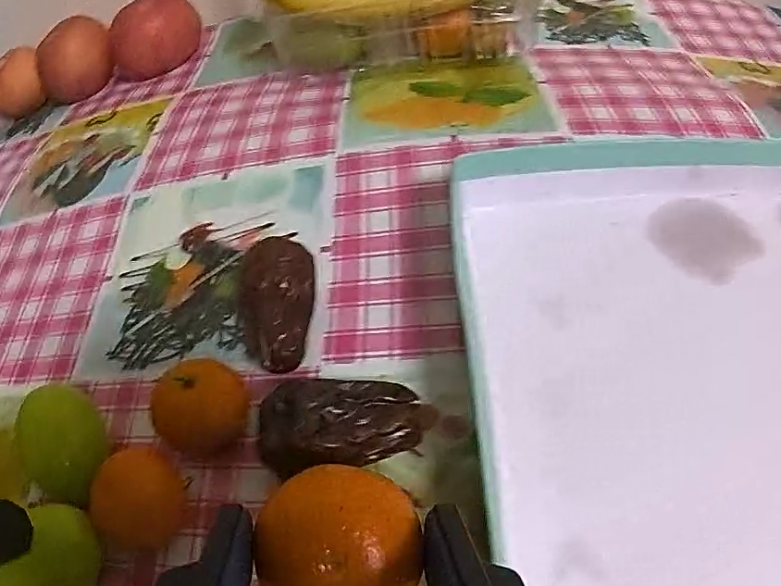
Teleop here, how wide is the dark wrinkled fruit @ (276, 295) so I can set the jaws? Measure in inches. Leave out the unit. 1.1
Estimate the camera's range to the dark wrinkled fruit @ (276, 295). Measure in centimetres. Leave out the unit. 21.3
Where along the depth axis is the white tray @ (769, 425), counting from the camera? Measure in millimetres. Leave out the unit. 161
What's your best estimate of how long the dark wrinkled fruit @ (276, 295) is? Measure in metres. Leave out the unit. 0.054
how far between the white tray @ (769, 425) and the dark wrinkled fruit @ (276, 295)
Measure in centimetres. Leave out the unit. 19.4
